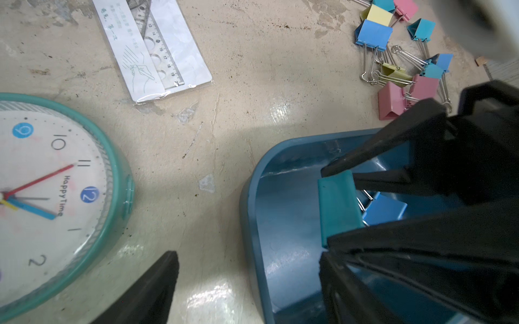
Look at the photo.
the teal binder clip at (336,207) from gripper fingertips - 6.7 cm.
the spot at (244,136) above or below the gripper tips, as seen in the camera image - Above.
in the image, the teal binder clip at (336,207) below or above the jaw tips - Above.
